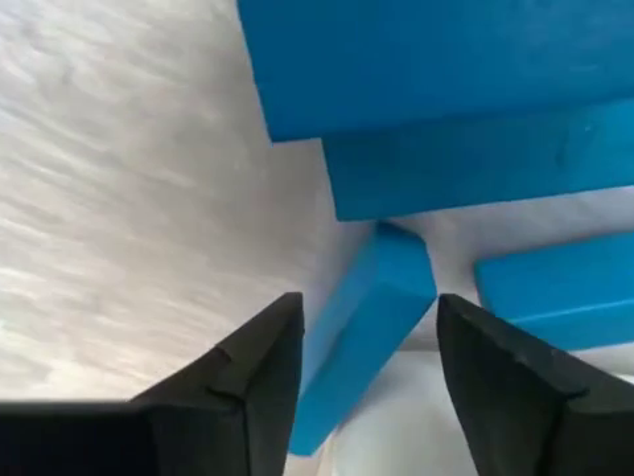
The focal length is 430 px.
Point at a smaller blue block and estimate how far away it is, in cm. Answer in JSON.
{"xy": [375, 298], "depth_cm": 9.5}
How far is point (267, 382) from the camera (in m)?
0.069
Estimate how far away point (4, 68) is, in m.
0.092
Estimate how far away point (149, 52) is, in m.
0.089
